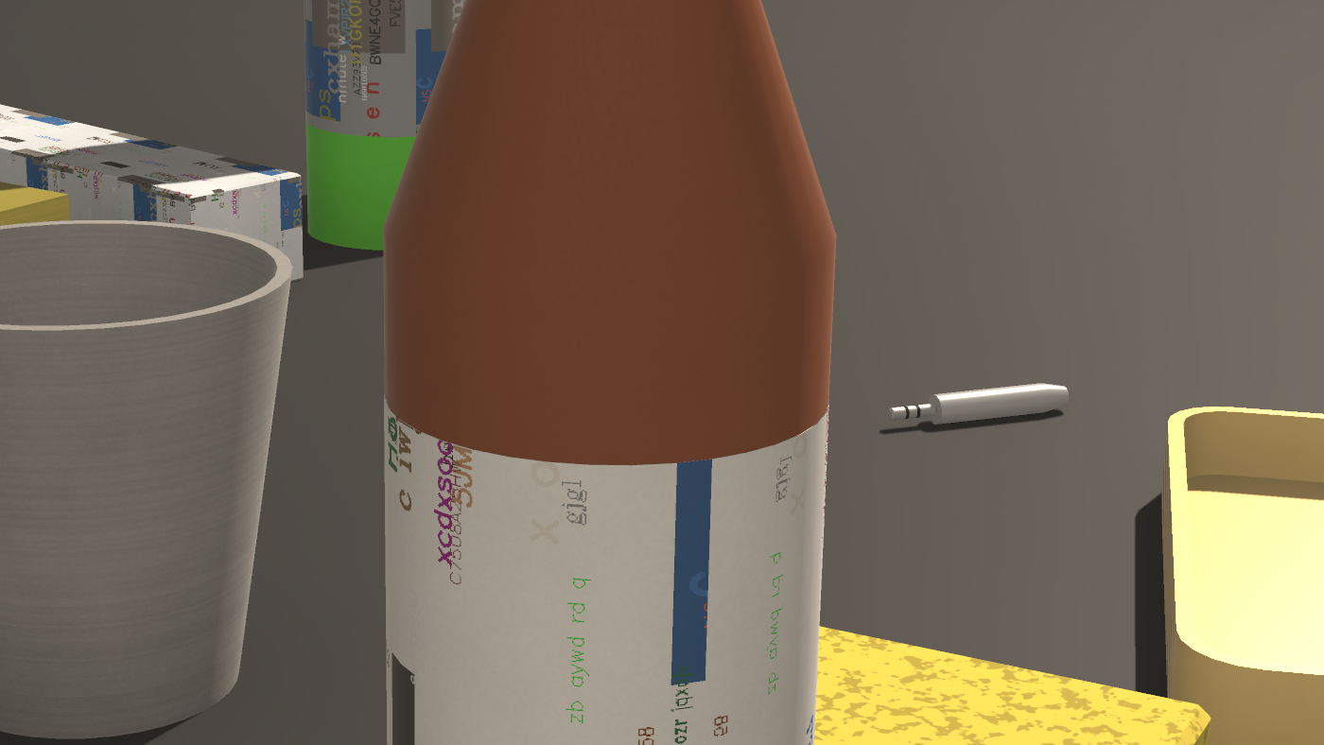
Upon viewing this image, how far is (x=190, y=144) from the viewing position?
1035 millimetres

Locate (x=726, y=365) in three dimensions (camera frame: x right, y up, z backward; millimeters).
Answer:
(8, 1, -314)

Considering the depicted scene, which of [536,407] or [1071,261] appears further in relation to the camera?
[1071,261]

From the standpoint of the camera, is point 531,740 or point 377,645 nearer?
point 531,740

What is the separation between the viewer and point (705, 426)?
31.5cm

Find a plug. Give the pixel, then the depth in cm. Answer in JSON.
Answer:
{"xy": [985, 404], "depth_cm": 70.4}

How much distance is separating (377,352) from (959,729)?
0.359 metres

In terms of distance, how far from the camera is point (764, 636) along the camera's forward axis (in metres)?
0.330

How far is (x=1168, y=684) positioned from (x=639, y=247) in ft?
0.857

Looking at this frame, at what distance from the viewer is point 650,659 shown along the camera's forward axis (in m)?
0.322

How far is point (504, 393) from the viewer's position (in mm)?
313

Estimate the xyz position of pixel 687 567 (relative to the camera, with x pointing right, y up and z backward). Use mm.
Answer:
(3, -25, -320)

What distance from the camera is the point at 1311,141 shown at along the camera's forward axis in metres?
1.095

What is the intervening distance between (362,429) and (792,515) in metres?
0.371

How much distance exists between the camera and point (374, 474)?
65.3cm

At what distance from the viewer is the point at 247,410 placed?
494mm

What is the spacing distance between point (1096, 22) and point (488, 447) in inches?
44.55

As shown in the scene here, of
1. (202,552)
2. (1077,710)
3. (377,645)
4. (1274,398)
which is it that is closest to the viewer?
(1077,710)
